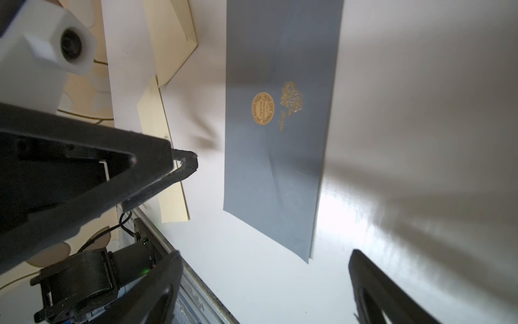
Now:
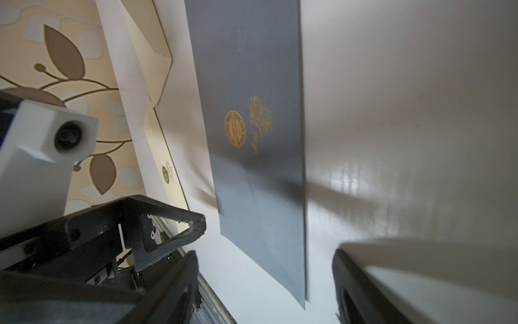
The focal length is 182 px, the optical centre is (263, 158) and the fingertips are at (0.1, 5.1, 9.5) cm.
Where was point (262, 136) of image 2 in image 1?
[290, 115]
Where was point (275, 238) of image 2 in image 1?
[285, 204]
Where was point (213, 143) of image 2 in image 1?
[234, 119]
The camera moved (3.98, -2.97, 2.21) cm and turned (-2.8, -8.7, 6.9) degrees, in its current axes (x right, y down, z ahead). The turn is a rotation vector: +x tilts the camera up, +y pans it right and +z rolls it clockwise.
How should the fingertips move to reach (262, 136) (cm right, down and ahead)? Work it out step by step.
In image 1: (290, 115)
Lens distortion: small
Without the rotation = (290, 115) rotated by (2.8, 8.7, -6.9) degrees = (313, 99)
Disparity in x = 313 − 262 = 51 px
Pixels from centre = 313 − 263 = 50 px
Depth = (focal length × move right − pixels from centre × move ahead) / disparity = (182 × 3.98 − 50 × 2.21) / 51 = (724.36 − 110.5) / 51 = 613.86 / 51 = 12.0 cm
Right of the camera = (x − centre x) × depth / focal length = (262 − 263) × 12.0 / 182 = -0.1 cm
Down from the camera = (y − centre y) × depth / focal length = (136 − 158) × 12.0 / 182 = -1.5 cm
From the fingertips = (right, down, depth) − fingertips = (-0.1, -1.5, 12.0) − (0.1, 5.1, 9.5) = (-0.2, -6.6, 2.5) cm
Between the fingers? no
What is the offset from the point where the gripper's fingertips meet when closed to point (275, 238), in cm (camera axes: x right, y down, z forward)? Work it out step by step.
In image 1: (285, 204)
Lens distortion: small
Without the rotation = (285, 204) rotated by (2.8, 8.7, -6.9) degrees = (318, 191)
Disparity in y = 191 − 238 = -47 px
Pixels from centre = 191 − 158 = 33 px
Depth = (focal length × move down − pixels from centre × move ahead) / disparity = (182 × (-2.97) − 33 × 2.21) / (-47) = (-540.54 − 72.93) / (-47) = -613.47 / (-47) = 13.1 cm
Right of the camera ≈ 0.9 cm
Down from the camera ≈ 5.4 cm
From the fingertips = (right, down, depth) − fingertips = (0.9, 5.4, 13.1) − (0.1, 5.1, 9.5) = (0.8, 0.3, 3.6) cm
Between the fingers? no
